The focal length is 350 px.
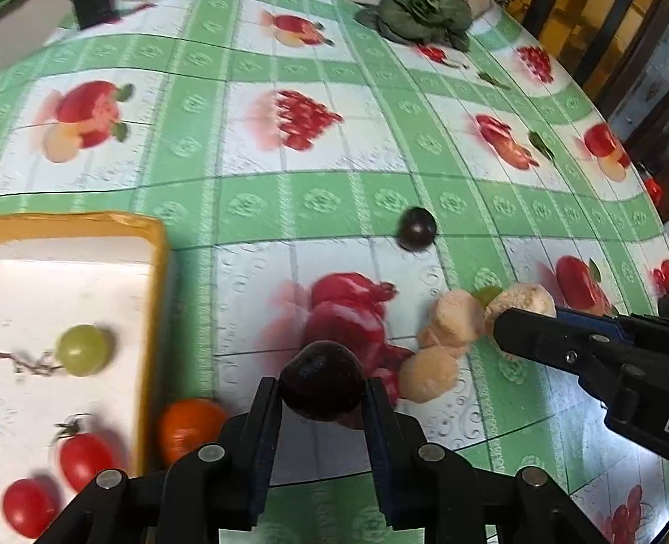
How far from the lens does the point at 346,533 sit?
131 mm

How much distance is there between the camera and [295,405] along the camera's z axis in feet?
0.36

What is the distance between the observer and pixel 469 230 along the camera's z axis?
9.46 inches

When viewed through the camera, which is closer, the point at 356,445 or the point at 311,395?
the point at 311,395

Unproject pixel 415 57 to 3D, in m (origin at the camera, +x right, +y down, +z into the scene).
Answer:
(0.111, -0.289, 0.394)

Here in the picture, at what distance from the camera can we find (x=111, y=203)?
20.4 centimetres

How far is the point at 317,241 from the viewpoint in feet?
0.69

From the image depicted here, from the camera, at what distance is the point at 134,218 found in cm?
14.7

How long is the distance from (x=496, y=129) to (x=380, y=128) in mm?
150

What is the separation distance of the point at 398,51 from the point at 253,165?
12.15 inches

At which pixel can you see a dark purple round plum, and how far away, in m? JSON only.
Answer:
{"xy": [321, 380], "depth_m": 0.110}

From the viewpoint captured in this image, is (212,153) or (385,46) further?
(385,46)

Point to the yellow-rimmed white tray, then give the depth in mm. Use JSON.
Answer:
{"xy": [157, 289], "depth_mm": 138}

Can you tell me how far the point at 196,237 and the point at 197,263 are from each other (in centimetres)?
1.8

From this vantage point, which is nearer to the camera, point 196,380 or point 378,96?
point 196,380

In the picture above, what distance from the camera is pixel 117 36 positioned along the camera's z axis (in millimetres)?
241

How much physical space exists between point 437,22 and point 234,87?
319 millimetres

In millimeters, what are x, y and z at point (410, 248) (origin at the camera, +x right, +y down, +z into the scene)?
(47, -15, 213)

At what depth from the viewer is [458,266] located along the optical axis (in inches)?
8.73
